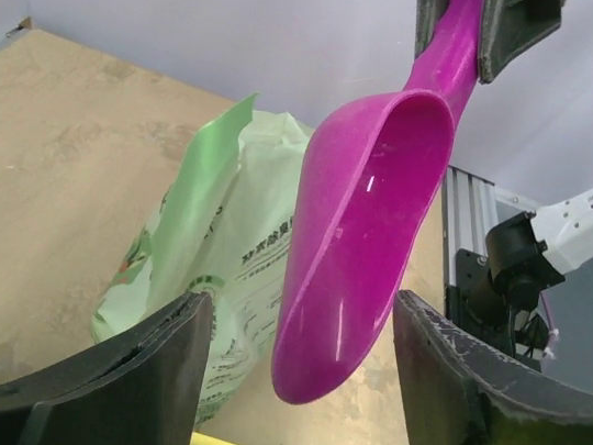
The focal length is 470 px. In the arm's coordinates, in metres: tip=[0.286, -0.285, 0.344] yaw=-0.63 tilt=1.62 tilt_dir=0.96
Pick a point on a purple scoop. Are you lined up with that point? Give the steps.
Purple scoop: pixel (378, 192)
Where the gripper would land if lowered vertically: (300, 301)
Error right in the image: about 0.026 m
Error up in the image: about 0.050 m
Image right, in the arm's axes = (cos(yaw), sin(yaw)) = (cos(-0.63), sin(-0.63)) = (0.808, -0.589)
Image up, in the arm's axes = (-sin(yaw), cos(yaw)) = (0.589, 0.808)
Move = error right * image right + error up * image up = 0.026 * (0.808, -0.589) + 0.050 * (0.589, 0.808) = (0.050, 0.025) m
Target = tip + move = (0.286, -0.285) + (0.050, 0.025) = (0.336, -0.260) m
Distance to move = sqrt(0.050^2 + 0.025^2) = 0.056 m
Lined up (within 0.02 m)? 0.056 >= 0.02, so no
